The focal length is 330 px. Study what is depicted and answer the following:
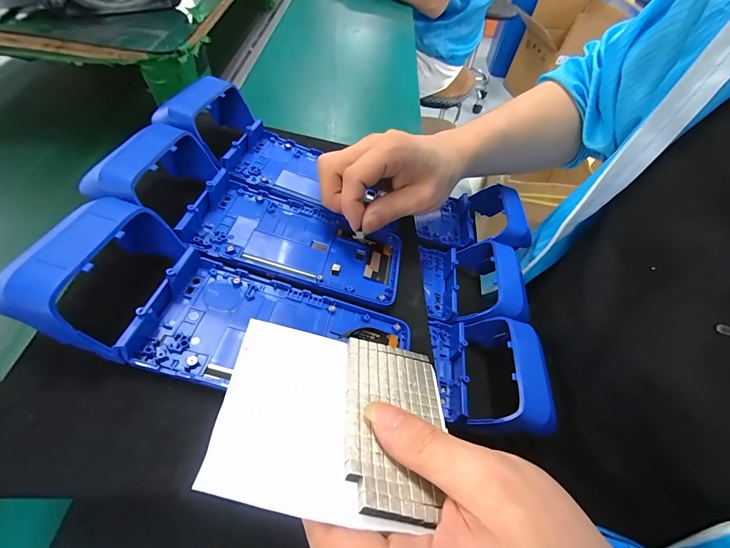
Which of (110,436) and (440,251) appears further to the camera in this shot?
(440,251)

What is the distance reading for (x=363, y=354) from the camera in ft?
0.65

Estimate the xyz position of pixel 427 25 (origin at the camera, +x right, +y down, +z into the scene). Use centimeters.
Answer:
(18.8, -75.3, 99.0)

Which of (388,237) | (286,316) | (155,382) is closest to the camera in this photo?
(155,382)

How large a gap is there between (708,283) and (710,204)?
0.131 ft

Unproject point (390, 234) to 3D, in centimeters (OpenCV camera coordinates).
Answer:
(2.3, -3.6, 30.1)

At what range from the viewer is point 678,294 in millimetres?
163

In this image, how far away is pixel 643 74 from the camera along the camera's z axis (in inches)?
10.23

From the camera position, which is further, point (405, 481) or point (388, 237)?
point (388, 237)

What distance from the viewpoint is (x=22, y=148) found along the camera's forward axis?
0.38 m

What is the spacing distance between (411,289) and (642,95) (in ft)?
0.78

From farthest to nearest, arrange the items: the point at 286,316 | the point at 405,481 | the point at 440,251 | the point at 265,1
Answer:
the point at 265,1 > the point at 440,251 > the point at 286,316 > the point at 405,481

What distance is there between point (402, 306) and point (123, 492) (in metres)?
0.20

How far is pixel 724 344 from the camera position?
14.3cm

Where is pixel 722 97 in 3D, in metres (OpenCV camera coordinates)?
(0.174, -0.086, 0.159)

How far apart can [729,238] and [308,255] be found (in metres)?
0.24

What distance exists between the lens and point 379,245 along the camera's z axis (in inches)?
11.42

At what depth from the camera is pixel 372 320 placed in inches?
9.57

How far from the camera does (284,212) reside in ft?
0.93

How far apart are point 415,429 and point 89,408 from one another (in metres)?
0.17

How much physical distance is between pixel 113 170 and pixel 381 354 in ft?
0.68

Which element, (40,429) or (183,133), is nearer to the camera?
(40,429)

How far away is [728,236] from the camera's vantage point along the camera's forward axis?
5.93 inches
